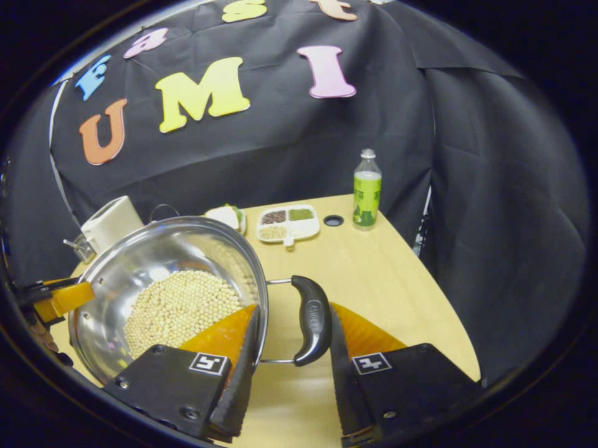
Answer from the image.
Prompt: Depth of the point at (433, 205) from the viewer? Reply in plain English.
Response: Measured from the camera, the point at (433, 205) is 740 mm away.

Prompt: camera to the point at (280, 177) distance pls
Reply in plain English.
Response: As far as I can tell, the point at (280, 177) is 730 mm from the camera.

Prompt: How far is the point at (433, 205) from the point at (314, 238)? Reply in plain English.
Response: The Euclidean distance from the point at (433, 205) to the point at (314, 238) measures 632 mm.

Prompt: Find out if the point at (313, 93) is farther than 200 mm from the camera
Response: Yes

